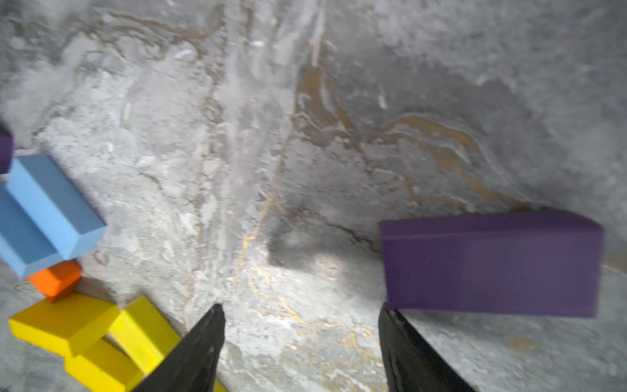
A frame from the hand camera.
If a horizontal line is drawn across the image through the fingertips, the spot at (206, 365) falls below it.
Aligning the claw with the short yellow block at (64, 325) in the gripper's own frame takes 15.8 centimeters left and 4.9 centimeters down.
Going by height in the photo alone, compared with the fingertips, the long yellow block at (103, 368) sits lower.
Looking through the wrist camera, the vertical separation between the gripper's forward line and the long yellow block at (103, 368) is 9.4 centimeters down.
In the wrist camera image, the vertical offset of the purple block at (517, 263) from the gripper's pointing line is 3.7 centimeters up.
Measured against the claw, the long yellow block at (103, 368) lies left.
